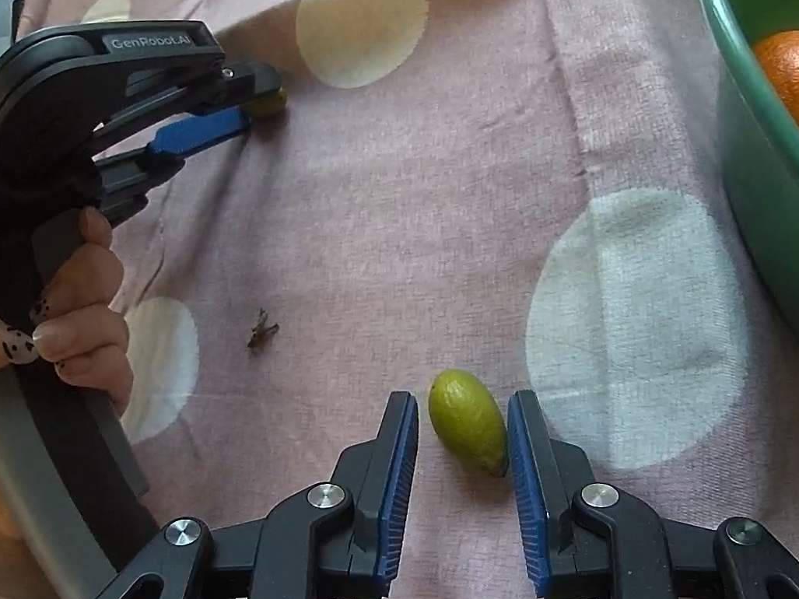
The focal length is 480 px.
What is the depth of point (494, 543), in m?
0.115
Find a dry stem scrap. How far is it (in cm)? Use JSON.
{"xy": [261, 330], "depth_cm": 16.8}
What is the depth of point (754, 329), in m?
0.097
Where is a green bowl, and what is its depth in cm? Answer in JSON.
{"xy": [781, 124], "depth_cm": 6.6}
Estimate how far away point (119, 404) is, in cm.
10.8
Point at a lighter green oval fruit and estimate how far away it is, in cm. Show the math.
Location: (467, 431)
Endpoints: (439, 440), (499, 410)
Size in the image = sqrt((499 - 439)^2 + (440 - 410)^2) = 67 px
Real size ≈ 1.7 cm
Distance = focal length * real size / size in the image = 480 * 1.7 / 67 = 12.2 cm
